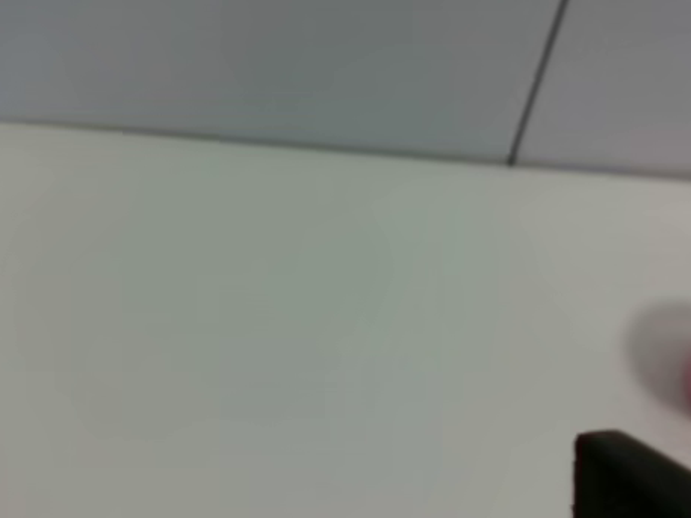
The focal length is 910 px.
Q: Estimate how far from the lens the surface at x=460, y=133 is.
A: about 650 millimeters
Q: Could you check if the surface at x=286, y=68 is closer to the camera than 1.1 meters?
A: yep
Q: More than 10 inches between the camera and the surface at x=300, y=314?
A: yep
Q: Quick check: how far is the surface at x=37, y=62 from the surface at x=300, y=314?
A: about 247 millimeters
